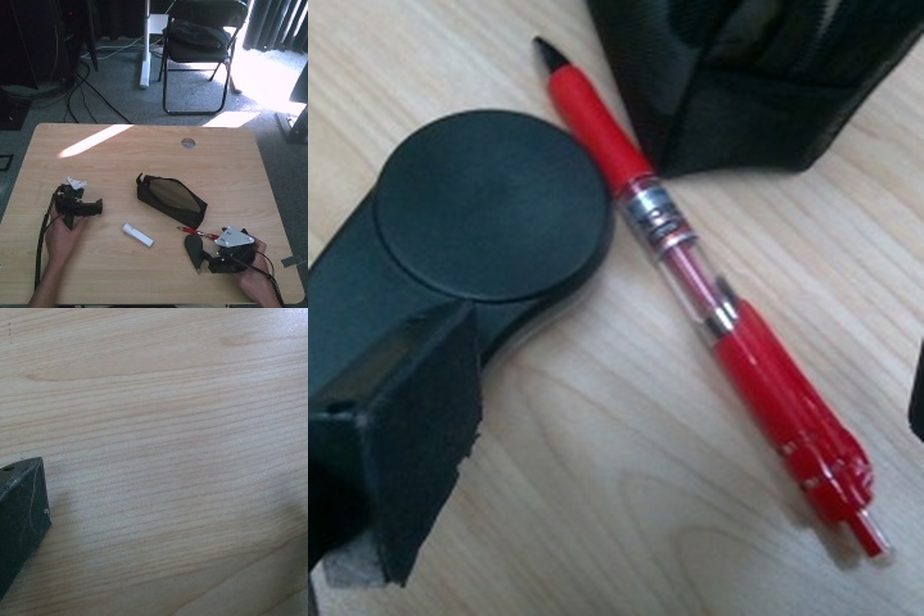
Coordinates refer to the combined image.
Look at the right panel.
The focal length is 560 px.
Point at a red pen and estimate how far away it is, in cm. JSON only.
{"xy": [702, 297], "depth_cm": 12.4}
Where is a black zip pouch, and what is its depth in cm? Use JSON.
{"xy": [766, 78], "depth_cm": 11.8}
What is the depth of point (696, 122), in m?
0.127
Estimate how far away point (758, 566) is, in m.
0.109
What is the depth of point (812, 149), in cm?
14.6
